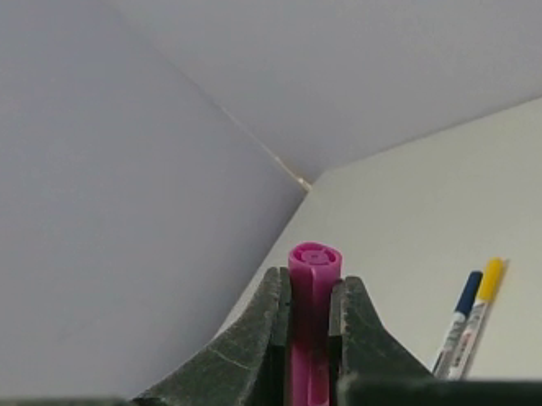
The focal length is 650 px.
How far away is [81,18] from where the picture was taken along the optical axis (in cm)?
89.3

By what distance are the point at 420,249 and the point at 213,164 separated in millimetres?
418

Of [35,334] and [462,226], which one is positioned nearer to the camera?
[462,226]

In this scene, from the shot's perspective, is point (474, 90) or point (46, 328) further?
point (46, 328)

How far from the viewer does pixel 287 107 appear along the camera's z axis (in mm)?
896

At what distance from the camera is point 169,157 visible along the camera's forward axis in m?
0.92

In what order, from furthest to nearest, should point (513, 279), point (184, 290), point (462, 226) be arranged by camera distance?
1. point (184, 290)
2. point (462, 226)
3. point (513, 279)

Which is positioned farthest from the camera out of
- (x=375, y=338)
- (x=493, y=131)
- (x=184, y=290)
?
(x=184, y=290)

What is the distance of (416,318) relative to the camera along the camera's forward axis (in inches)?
21.56

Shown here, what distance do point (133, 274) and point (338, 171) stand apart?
12.40 inches

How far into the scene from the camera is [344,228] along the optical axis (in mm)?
781

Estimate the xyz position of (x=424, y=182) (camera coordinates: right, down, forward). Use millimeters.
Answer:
(173, -23, 710)

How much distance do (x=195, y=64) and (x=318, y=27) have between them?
24.5 centimetres

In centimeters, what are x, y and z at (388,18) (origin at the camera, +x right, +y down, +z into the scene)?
(12.5, -19.6, 67.5)

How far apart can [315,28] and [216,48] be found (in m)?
0.18

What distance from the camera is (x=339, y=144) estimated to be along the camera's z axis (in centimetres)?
89.7

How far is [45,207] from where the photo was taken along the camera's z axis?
827mm

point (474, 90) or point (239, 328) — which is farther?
point (474, 90)

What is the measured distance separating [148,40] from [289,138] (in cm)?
24.1

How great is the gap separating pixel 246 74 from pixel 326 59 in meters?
0.15

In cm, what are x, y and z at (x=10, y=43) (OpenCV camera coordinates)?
(-32.0, -19.8, 84.0)

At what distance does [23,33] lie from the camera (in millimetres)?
851

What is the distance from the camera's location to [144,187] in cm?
89.6
